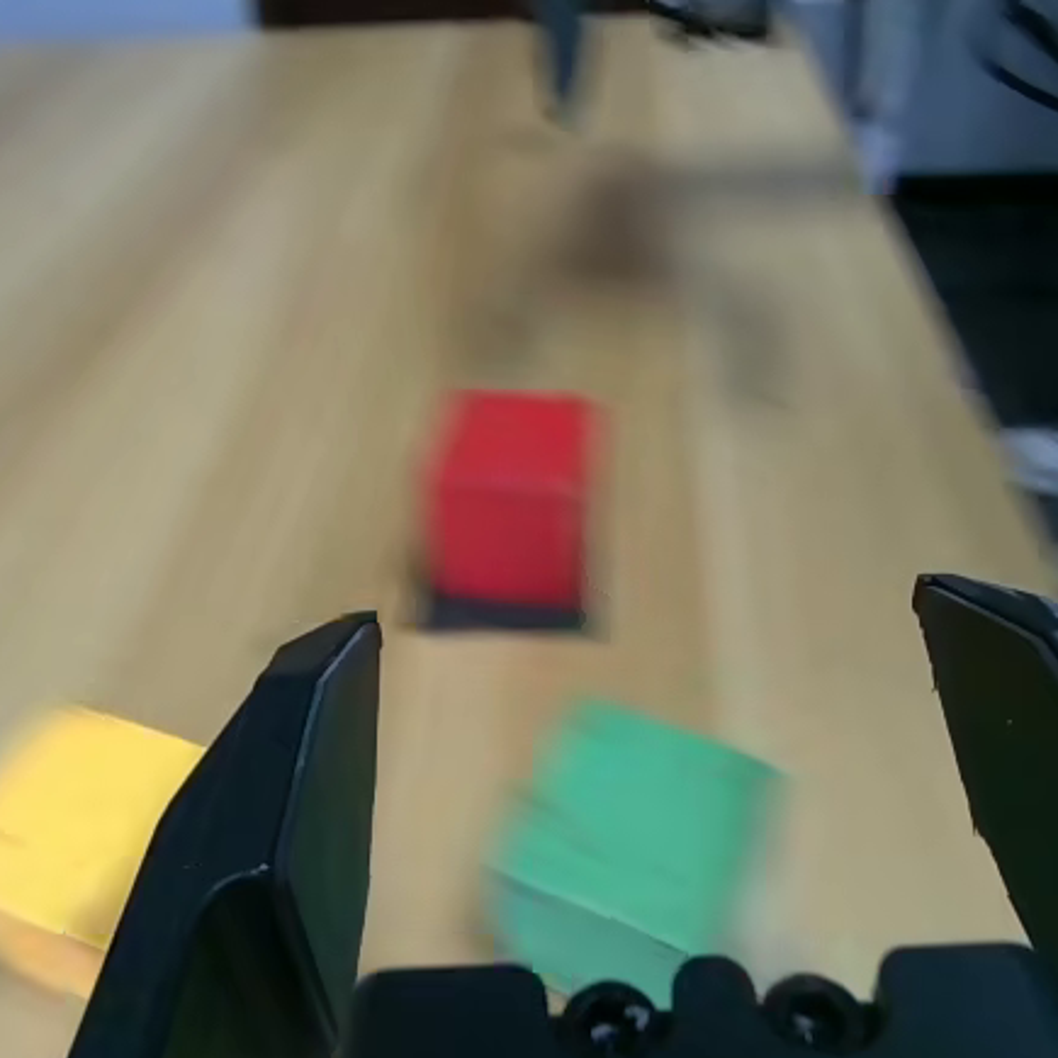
### What width must the gripper clear to close on the red block at (509, 485), in mm? Roughly is fine. Answer in a sentence.
To fit around the red block at (509, 485), the fingers should spread 38 mm.

### wondering how long the red block at (509, 485) is
Use mm. Roughly is fine. Answer in a sentence.
The longest visible dimension of the red block at (509, 485) is 55 mm.

### The red block at (509, 485) is how far from the green block at (621, 862), in mm? Roughly is fine. Answer in a sentence.
The segment joining the green block at (621, 862) and the red block at (509, 485) has a length of 105 mm.

### Tell me which of the yellow block at (32, 862) and the red block at (509, 485) is more distant from the lens. Answer in a sentence.
Depth comparison of the yellow block at (32, 862) and the red block at (509, 485): the farther is the red block.

### From where this photo was taken, how far away is the green block at (621, 862), in mm? Roughly is fine. Answer in a sentence.
In camera coordinates, the green block at (621, 862) has a depth of 157 mm.

